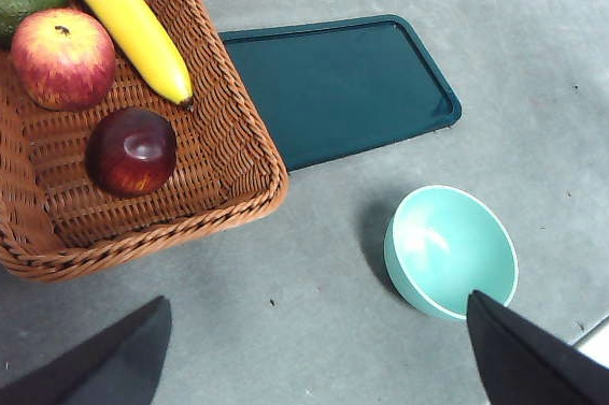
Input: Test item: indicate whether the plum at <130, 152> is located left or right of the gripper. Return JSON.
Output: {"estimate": "left"}
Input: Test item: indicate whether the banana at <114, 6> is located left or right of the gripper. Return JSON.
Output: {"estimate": "left"}
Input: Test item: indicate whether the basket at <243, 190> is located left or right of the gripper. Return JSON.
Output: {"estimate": "left"}
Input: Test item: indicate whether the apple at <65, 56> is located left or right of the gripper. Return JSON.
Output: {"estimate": "left"}
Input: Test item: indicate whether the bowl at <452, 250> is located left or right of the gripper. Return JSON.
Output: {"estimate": "right"}
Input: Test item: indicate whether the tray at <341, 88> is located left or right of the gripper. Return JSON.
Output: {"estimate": "right"}
